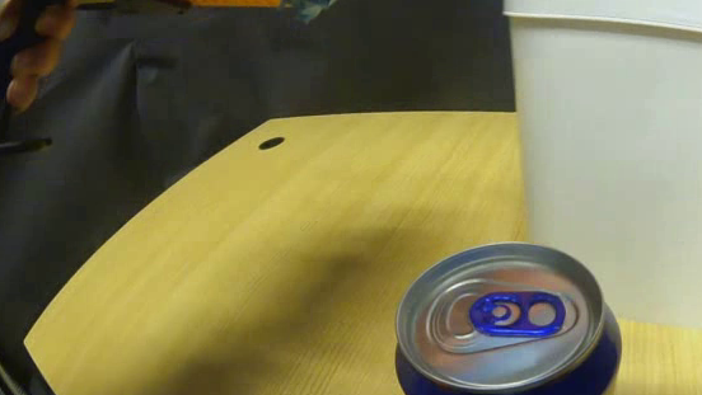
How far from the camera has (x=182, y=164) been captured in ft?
2.836

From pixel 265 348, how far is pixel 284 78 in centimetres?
64.8

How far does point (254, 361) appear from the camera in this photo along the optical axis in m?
0.323

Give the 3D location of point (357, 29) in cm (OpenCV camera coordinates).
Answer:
(-1.4, -32.7, 66.4)

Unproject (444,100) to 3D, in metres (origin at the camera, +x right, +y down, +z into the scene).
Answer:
(0.151, -0.191, 0.681)

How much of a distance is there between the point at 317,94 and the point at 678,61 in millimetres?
730

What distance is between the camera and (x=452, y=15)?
565 millimetres

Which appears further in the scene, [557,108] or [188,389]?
[188,389]

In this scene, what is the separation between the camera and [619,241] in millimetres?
204

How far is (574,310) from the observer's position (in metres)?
0.086

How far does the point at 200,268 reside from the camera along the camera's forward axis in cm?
47.7

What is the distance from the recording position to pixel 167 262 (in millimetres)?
519

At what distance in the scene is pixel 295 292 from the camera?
0.385m

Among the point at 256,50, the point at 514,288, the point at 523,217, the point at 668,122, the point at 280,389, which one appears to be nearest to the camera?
the point at 514,288

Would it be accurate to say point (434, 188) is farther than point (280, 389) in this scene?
Yes

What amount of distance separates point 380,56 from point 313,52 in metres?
0.145

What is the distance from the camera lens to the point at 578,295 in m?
0.089

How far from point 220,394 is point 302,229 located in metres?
0.235

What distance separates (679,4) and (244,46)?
2.692 ft

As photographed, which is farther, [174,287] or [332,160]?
[332,160]

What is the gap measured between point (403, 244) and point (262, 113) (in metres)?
0.641

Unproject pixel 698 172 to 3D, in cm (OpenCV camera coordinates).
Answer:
(17.0, -2.1, 15.0)

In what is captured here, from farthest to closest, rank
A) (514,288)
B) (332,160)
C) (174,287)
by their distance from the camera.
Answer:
(332,160) → (174,287) → (514,288)
